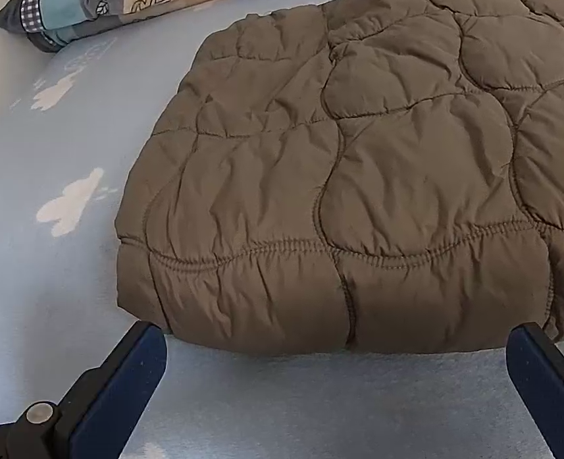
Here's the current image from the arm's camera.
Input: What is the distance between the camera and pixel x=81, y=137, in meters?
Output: About 0.497 m
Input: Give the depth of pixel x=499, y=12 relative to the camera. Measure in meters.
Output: About 0.245 m
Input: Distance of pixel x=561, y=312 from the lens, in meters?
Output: About 0.160 m
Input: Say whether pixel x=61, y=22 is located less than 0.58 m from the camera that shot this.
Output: Nope
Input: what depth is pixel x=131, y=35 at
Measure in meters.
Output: About 0.737 m
